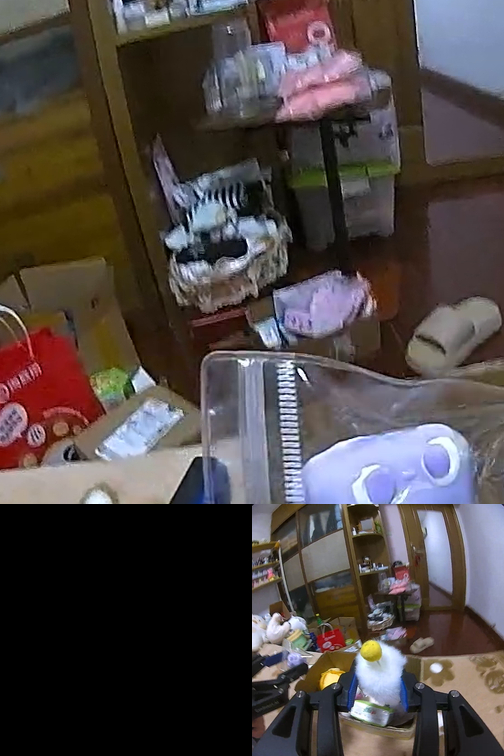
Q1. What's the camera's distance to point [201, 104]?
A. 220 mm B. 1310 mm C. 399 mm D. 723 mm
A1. B. 1310 mm

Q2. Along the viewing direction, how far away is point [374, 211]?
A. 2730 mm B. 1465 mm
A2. B. 1465 mm

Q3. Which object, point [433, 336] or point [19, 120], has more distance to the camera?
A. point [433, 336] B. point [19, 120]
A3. B. point [19, 120]

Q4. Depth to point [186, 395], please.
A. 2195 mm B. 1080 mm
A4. B. 1080 mm

